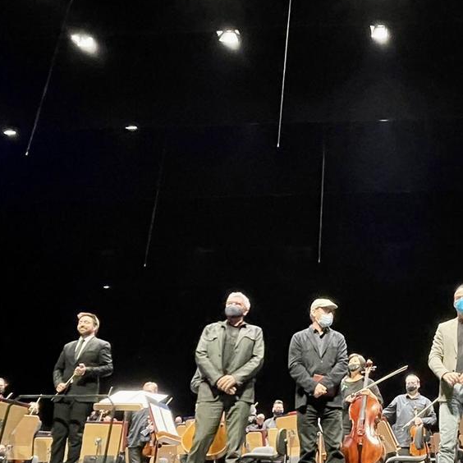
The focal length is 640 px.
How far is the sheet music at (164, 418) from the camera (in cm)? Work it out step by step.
Opposite edges: (158, 401), (170, 437)
Actual size ≈ 30.0 cm
Size in the image = sqrt((170 - 158)^2 + (437 - 401)^2) = 38 px
Depth = focal length * actual size / size in the image = 640 * 30.0 / 38 = 505.3 cm
